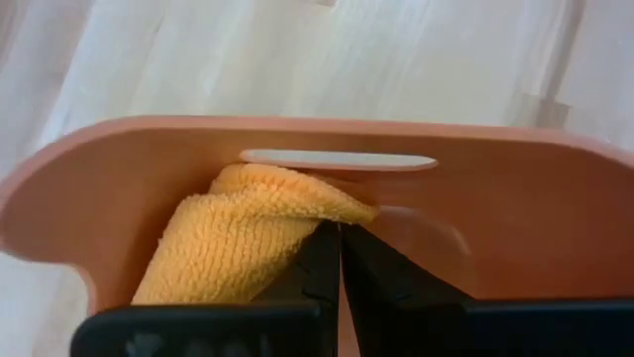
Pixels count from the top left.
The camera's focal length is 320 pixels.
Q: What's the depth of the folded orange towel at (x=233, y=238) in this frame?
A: 7.4 cm
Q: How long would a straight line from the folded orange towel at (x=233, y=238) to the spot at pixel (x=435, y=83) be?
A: 11.4 cm
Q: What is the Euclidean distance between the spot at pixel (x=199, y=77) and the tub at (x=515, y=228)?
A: 15.3 cm
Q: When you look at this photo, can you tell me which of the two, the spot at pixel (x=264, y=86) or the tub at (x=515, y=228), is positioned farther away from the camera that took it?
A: the spot at pixel (x=264, y=86)
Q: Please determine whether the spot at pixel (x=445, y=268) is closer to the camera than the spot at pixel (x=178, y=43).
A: yes
